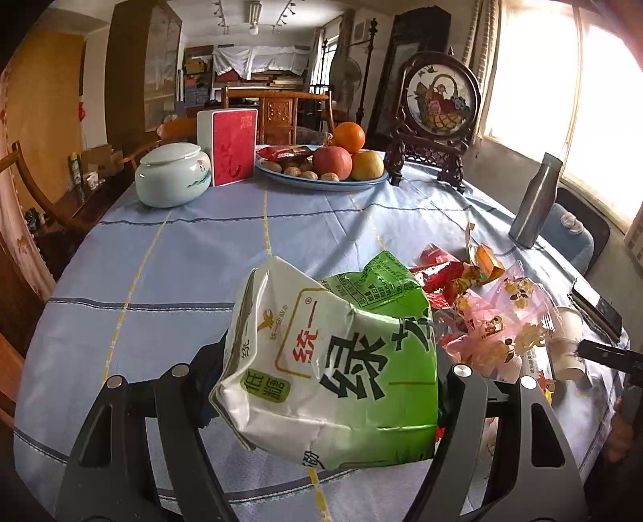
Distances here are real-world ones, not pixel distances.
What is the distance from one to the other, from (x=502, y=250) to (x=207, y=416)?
482 millimetres

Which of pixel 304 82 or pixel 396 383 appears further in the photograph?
pixel 304 82

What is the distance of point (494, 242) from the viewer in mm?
390

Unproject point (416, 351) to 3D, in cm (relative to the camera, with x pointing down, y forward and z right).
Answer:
(3.1, 7.2, 3.0)

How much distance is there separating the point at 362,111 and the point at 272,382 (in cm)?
264.4

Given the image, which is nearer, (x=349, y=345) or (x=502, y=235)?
(x=349, y=345)

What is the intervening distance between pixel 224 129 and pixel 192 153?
8.1 cm

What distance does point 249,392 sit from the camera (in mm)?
66

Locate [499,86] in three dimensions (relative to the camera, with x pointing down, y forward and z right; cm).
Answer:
(-104.4, 94.0, 107.9)

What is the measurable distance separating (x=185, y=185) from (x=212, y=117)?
0.431 feet

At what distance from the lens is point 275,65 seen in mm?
3751

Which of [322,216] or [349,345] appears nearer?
[349,345]

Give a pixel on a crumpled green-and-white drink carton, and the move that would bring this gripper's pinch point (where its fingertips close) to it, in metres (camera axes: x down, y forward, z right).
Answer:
[334,361], offset (-0.002, -0.057, 0.004)

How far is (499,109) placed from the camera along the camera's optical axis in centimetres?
101.0

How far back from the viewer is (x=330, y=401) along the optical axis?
6.6cm

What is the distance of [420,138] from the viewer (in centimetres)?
52.9

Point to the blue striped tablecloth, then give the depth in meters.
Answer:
(181, 261), 0.250 meters

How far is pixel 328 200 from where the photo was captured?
41.8cm

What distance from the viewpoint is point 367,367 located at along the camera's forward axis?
0.072m
